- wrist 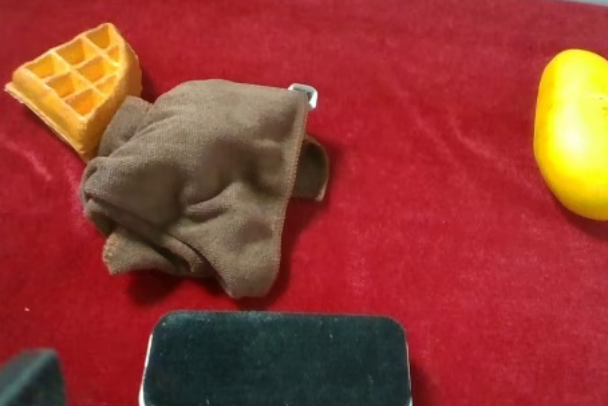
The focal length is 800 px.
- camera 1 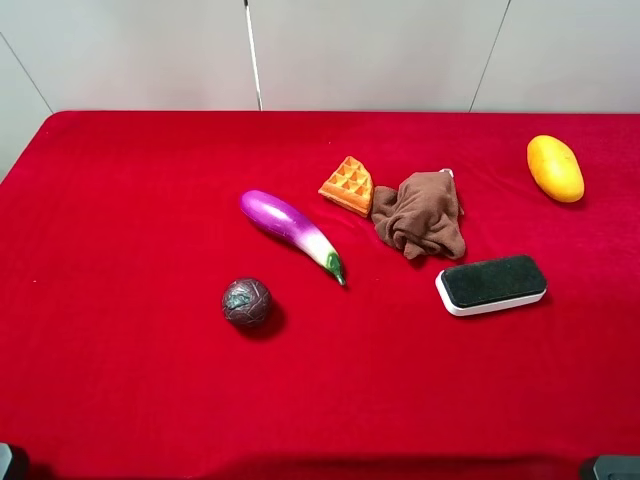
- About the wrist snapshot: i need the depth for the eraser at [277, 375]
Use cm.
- It's about 34.5 cm away.
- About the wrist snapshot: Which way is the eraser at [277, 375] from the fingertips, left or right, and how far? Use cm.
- Just about 2.2 cm to the left.
